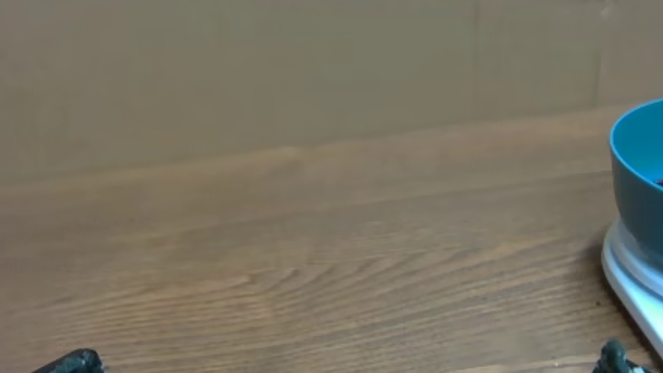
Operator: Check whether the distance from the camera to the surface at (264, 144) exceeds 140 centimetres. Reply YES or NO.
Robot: NO
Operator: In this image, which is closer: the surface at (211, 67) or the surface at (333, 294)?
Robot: The surface at (333, 294)
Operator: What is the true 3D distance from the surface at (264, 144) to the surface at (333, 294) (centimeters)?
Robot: 30.0 centimetres
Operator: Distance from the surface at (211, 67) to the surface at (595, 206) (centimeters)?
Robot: 42.5 centimetres
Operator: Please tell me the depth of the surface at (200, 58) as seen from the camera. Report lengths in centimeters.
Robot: 57.7 centimetres
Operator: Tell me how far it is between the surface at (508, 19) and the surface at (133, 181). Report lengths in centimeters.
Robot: 46.5 centimetres
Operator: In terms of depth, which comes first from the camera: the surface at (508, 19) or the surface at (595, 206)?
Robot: The surface at (595, 206)
